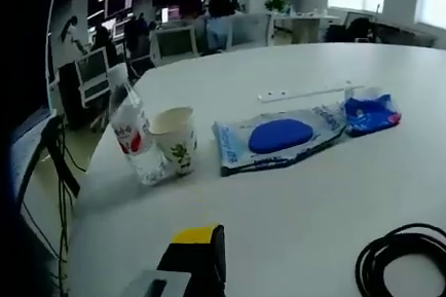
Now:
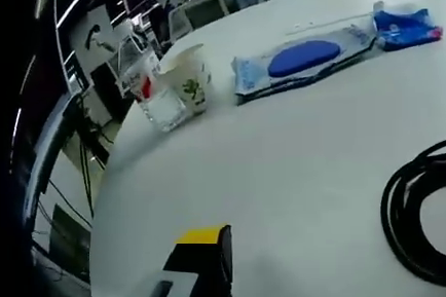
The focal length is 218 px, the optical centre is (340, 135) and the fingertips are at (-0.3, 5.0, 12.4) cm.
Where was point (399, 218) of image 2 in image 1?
[369, 278]
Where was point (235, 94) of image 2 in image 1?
[221, 165]
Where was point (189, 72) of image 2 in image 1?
[179, 137]
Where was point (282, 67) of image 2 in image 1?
[261, 143]
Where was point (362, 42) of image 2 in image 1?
[332, 128]
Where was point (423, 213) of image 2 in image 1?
[386, 274]
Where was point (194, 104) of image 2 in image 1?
[180, 166]
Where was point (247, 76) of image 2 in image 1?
[229, 146]
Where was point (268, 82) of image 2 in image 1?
[251, 159]
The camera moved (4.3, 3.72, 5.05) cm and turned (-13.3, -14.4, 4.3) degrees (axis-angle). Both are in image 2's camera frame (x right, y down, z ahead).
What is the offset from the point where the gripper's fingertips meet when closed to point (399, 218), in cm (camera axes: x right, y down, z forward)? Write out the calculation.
In image 1: (369, 278)
Lens distortion: too large to triangulate
Estimated depth ≈ 14.0 cm
Right of the camera ≈ 4.1 cm
Down from the camera ≈ 5.8 cm
Offset = (right, down, depth) - fingertips = (4.1, 5.8, 14.0) - (-0.3, 5.0, 12.4) = (4.4, 0.8, 1.6) cm
Between the fingers? no
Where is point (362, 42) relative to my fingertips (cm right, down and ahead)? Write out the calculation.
In image 1: (332, 128)
Lens distortion: too large to triangulate
Estimated depth ≈ 29.9 cm
Right of the camera ≈ 3.1 cm
Down from the camera ≈ -13.6 cm
Offset = (right, down, depth) - fingertips = (3.1, -13.6, 29.9) - (-0.3, 5.0, 12.4) = (3.4, -18.6, 17.5) cm
Between the fingers? no
